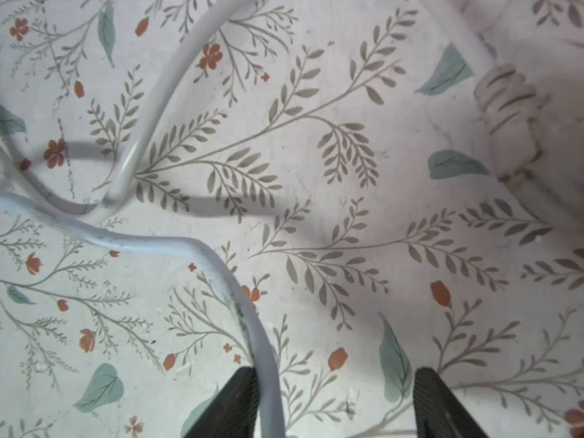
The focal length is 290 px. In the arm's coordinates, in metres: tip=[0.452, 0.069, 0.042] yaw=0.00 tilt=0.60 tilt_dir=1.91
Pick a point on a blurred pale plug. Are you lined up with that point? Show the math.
Blurred pale plug: at (567, 171)
Going straight down, the gripper lands at: (351, 356)
Offset right in the picture ≈ 0.067 m
Offset up in the picture ≈ 0.062 m
Picture right, in the arm's axes = (cos(yaw), sin(yaw)) = (cos(0.00), sin(0.00)) = (1.000, 0.000)
Picture up, in the arm's axes = (-sin(yaw), cos(yaw)) = (0.000, 1.000)
Move = offset right * picture right + offset up * picture up = 0.067 * (1.000, 0.000) + 0.062 * (0.000, 1.000) = (0.067, 0.062) m
Goal = tip + move = (0.452, 0.069) + (0.067, 0.062) = (0.519, 0.131) m
Length of the move = sqrt(0.067^2 + 0.062^2) = 0.091 m
Lined up (within 0.02 m)? 0.091 >= 0.02, so no
